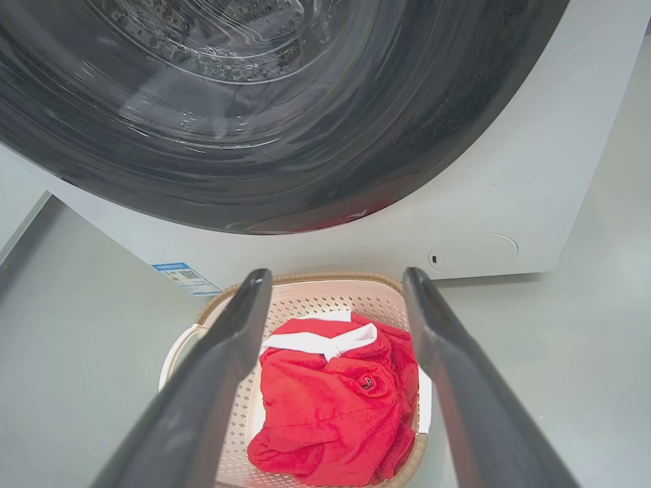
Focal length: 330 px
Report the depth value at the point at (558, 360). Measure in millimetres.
391 mm

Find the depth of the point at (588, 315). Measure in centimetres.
41.0 cm

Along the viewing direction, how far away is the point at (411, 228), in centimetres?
42.5 cm

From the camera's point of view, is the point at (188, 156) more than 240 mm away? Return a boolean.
true

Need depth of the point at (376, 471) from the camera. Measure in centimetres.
31.9 cm

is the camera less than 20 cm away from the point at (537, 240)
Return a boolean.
false

